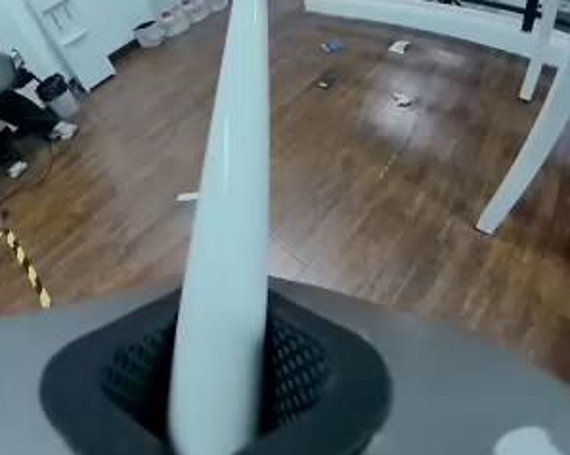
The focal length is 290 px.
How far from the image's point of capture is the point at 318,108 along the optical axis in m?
1.272

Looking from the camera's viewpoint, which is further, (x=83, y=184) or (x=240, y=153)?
(x=83, y=184)

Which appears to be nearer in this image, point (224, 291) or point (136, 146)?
point (224, 291)

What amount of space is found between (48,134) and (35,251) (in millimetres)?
882

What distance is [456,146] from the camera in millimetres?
1049

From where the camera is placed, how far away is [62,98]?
60.70 inches

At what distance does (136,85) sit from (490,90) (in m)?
2.168

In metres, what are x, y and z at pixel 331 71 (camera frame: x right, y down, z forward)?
(0.279, -0.807, 1.394)

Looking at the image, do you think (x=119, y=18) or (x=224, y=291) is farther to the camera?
(x=119, y=18)

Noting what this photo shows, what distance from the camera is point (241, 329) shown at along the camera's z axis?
3.56 inches

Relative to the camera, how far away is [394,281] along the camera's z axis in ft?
2.886

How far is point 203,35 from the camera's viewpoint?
1.921 meters

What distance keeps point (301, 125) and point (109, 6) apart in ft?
6.799

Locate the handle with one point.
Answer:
(241, 125)

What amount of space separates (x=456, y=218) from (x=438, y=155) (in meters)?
0.267

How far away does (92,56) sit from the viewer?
1.646 m

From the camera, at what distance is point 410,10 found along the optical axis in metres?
1.425

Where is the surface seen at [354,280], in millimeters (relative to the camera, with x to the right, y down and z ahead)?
(207, 159, 904)
